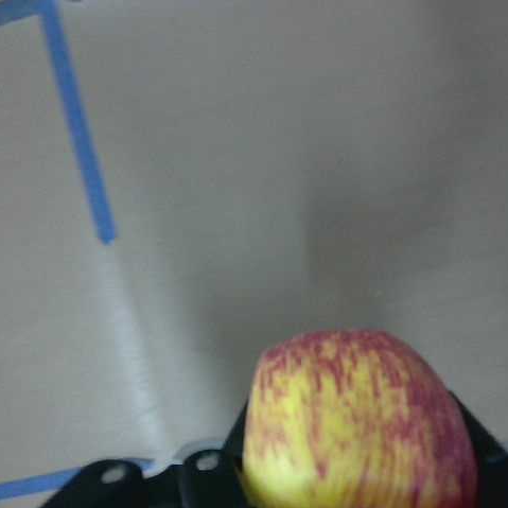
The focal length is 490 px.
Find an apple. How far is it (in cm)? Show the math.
Pixel: (354, 424)
Edges: (246, 419), (461, 419)
Size in pixels = 461 - 246 = 215 px
Physical size ≈ 5.4 cm
Distance from the camera = focal length · physical size / size in pixels = 490 · 5.4 / 215 = 12.3 cm
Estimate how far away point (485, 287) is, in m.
0.230
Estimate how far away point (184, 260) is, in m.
0.231
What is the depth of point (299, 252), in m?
0.229
